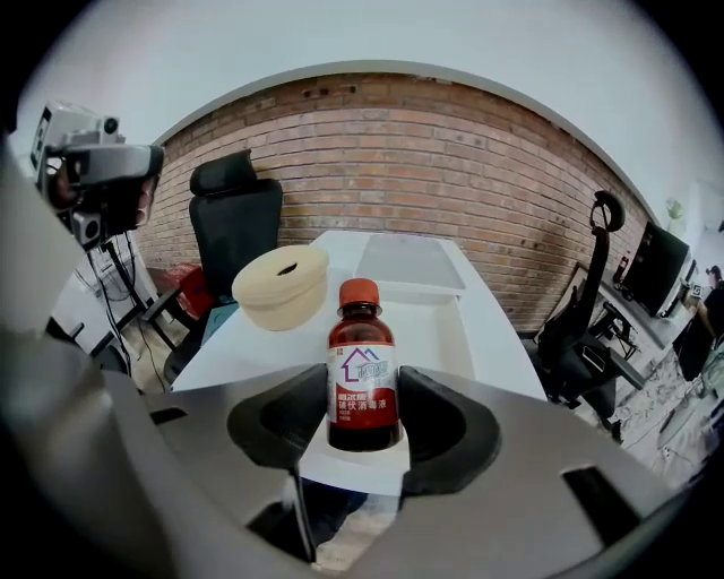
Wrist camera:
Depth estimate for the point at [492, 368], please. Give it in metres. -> It's about 0.225m away.
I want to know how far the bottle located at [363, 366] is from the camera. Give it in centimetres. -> 9.0cm from the camera.
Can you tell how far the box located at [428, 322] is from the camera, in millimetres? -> Its depth is about 289mm.
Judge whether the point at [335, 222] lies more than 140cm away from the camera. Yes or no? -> No.
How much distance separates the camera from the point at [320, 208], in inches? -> About 30.4in from the camera.
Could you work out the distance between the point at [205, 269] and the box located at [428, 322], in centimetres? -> About 104.5cm.
